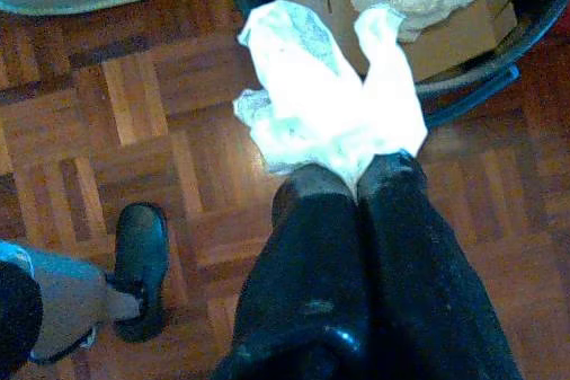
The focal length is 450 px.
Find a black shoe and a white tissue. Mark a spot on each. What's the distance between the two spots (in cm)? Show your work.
Black shoe: pixel (142, 235), depth ≈ 65.0 cm
White tissue: pixel (314, 114), depth ≈ 8.9 cm
Gap in the image plane ≈ 28.6 cm
Depth gap = 65.0 - 8.9 = 56.1 cm
Total distance = √(gap in the image plane² + depth gap²) = √(28.6² + 56.1²) = 63.0 cm
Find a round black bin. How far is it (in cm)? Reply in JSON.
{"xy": [482, 77], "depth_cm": 36.7}
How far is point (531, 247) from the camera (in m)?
0.641
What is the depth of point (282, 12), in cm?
10.0
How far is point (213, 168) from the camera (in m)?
0.662
